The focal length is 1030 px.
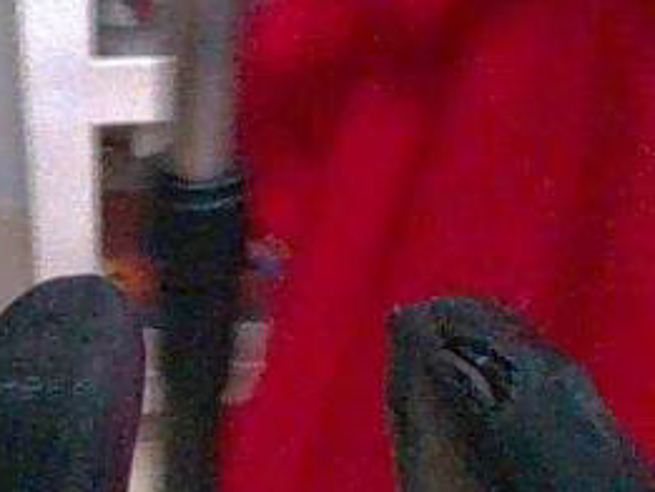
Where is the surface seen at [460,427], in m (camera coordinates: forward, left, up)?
(0.078, -0.010, -0.013)

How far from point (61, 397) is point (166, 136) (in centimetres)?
19.0

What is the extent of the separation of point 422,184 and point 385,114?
3.0 centimetres

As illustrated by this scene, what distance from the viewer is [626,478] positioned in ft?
0.235

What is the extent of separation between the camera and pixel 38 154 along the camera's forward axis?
0.850 metres

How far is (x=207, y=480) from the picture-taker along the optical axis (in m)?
0.327

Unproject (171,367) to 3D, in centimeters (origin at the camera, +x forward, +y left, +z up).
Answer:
(29.5, 4.6, -3.5)

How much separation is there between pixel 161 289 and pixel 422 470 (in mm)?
201

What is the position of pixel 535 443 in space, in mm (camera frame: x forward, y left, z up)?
(74, -14, -14)

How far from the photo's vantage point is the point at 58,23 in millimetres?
797

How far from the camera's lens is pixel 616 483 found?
0.071 m

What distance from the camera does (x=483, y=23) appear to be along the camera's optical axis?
14.55 inches

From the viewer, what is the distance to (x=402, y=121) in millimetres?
395

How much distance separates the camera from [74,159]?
0.857 metres

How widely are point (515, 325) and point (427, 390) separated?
0.033 feet

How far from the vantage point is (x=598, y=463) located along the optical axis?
2.88 inches
